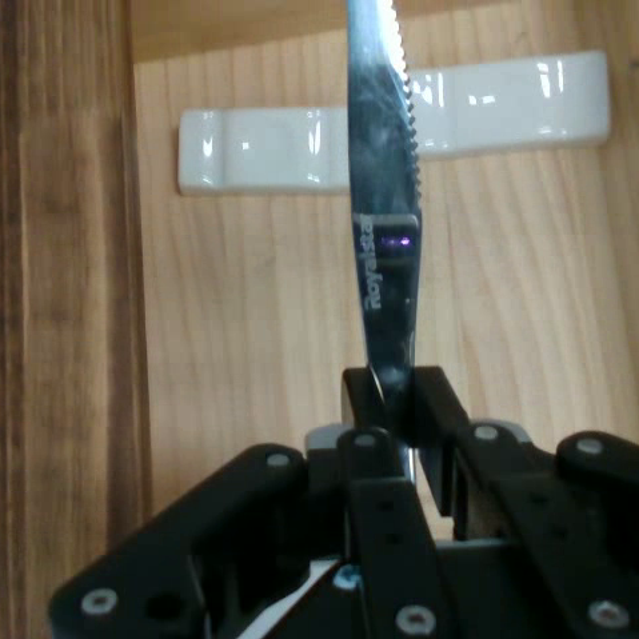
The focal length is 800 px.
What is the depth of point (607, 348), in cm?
40.9
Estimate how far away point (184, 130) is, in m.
0.447
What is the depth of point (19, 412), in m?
0.340
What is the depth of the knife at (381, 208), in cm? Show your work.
Real span ~ 1.5 cm
Edges: (352, 210), (419, 207)
Span in the image = sqrt((419 - 352)**2 + (210 - 207)**2) = 67 px
Distance from the camera = focal length * real span / span in the image = 800 * 1.5 / 67 = 17.9 cm
